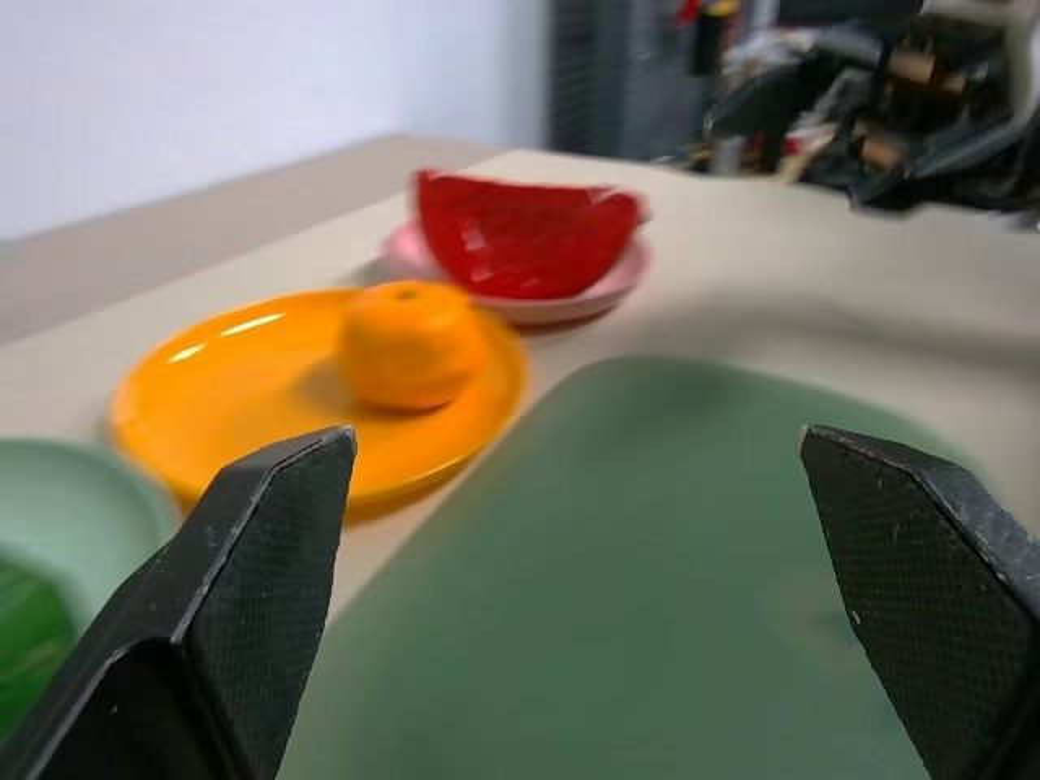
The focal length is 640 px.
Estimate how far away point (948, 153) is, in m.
0.220
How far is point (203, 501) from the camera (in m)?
0.071
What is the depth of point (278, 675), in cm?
7.2
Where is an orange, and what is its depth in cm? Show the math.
Location: (413, 342)
Opposite edges: (340, 346), (481, 346)
Size in pixels = 481 - 340 = 141 px
Physical size: about 6.9 cm
Depth = focal length * physical size / size in pixels = 640 * 6.9 / 141 = 31.3 cm
